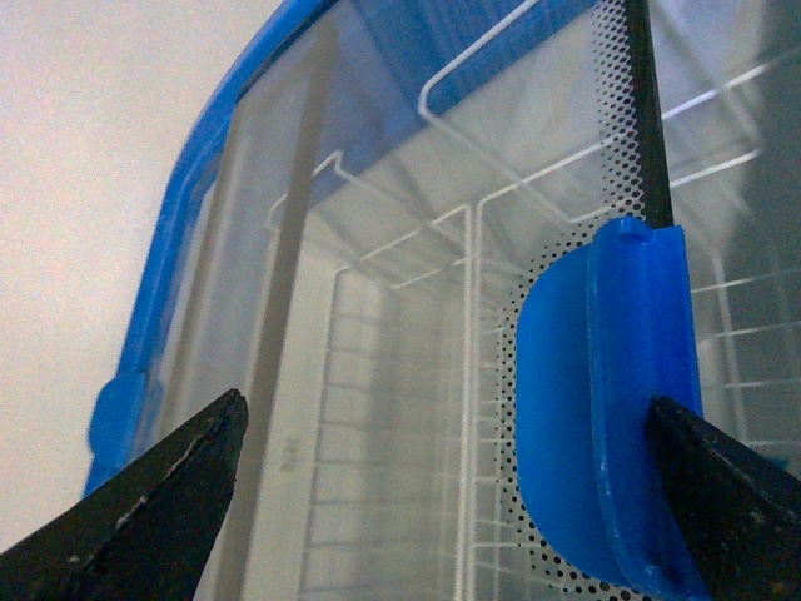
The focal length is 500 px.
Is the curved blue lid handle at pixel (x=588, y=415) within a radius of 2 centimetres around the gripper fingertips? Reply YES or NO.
NO.
